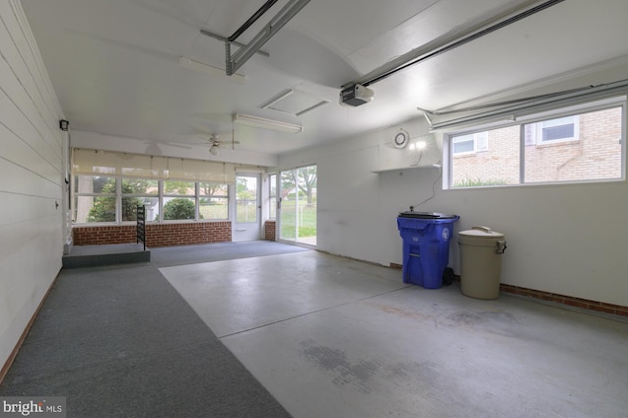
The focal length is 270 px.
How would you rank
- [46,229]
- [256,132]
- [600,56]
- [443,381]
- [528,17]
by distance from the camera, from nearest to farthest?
[443,381], [528,17], [600,56], [46,229], [256,132]

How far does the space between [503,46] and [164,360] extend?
4.00 m

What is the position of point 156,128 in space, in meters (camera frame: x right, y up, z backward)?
(-3.34, 1.70, -5.80)

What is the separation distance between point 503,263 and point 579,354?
1.66 m

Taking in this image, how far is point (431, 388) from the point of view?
1782 mm

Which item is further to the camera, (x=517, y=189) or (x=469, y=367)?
(x=517, y=189)

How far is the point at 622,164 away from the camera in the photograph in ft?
9.70

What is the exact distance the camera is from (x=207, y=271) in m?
4.76

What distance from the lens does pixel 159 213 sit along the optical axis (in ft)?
24.2

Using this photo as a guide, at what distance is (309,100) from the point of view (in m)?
3.99

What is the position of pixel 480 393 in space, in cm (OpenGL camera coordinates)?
(106, -117, -175)

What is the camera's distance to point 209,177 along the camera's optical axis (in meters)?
7.95

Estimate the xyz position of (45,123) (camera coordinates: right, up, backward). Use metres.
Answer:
(-3.31, 1.06, -3.38)

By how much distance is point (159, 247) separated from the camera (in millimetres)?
7194

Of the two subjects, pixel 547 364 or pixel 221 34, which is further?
pixel 221 34

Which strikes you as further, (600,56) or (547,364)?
(600,56)

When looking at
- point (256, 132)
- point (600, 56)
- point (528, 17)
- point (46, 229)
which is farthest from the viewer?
point (256, 132)

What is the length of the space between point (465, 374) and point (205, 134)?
6292mm

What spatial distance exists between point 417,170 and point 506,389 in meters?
3.56

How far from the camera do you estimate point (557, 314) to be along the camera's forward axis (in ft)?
9.92

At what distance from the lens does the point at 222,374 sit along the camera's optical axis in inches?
74.7

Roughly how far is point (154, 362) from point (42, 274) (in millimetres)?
2226

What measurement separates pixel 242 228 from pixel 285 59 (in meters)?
6.61
